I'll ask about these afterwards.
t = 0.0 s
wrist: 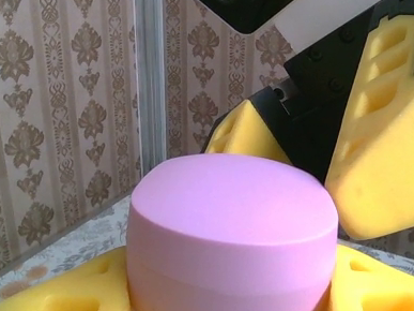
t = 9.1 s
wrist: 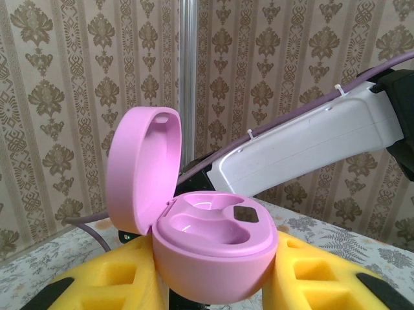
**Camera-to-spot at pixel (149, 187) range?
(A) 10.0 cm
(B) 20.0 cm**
A

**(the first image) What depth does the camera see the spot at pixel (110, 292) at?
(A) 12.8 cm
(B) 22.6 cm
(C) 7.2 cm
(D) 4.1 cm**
C

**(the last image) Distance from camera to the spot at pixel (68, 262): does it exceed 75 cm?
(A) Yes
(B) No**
B

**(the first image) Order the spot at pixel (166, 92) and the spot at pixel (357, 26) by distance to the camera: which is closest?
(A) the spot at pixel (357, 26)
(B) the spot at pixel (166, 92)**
A

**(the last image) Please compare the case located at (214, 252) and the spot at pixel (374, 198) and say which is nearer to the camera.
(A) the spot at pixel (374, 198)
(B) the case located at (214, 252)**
B

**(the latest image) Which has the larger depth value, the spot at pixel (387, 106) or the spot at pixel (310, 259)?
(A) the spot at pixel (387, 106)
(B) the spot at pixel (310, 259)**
A

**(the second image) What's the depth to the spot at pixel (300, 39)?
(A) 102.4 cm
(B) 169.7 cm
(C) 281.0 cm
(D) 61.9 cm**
D

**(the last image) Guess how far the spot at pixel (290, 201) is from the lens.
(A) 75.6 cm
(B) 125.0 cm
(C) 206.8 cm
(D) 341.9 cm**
A

